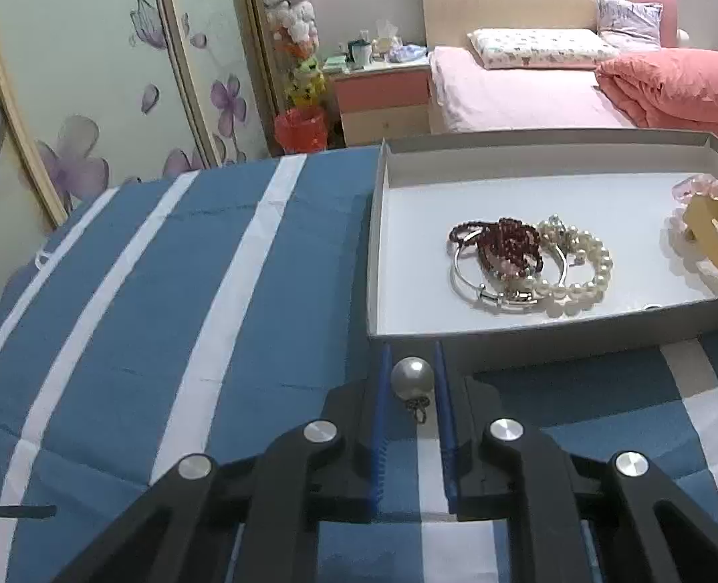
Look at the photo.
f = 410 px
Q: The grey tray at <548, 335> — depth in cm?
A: 16.4
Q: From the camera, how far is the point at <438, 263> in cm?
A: 25.2
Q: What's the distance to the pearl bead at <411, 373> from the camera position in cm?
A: 11.6
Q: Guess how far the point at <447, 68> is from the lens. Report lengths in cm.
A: 153.2
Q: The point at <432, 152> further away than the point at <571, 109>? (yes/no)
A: No.
